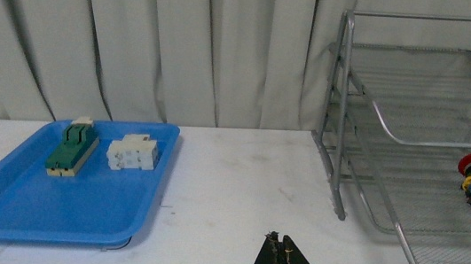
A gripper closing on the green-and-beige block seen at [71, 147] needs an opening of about 0.057 m.
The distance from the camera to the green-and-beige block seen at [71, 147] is 0.610 m.
